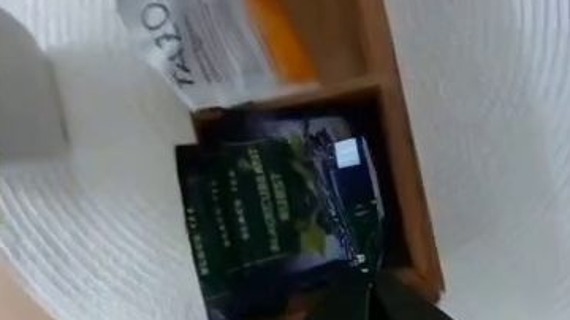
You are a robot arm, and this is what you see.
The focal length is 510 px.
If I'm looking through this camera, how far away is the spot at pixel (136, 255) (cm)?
24.8 cm
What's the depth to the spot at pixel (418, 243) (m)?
0.186 m
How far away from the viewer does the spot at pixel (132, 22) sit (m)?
0.183 m
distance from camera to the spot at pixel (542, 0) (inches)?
9.2 in
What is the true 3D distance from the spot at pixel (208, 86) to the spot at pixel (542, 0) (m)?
0.161 m
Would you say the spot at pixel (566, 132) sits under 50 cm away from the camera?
Yes
